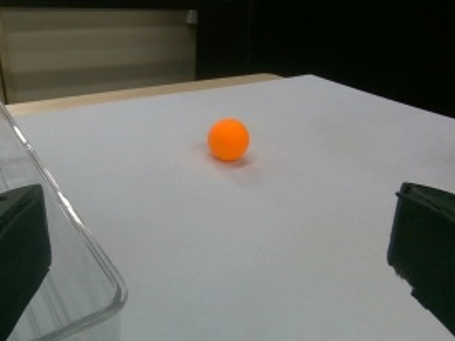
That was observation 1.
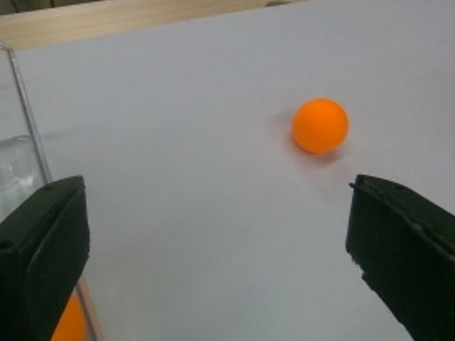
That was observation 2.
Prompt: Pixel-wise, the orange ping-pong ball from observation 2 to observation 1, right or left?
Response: left

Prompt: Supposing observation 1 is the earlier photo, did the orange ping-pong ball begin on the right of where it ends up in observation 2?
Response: no

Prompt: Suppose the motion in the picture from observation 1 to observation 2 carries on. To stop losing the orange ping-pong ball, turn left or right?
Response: right

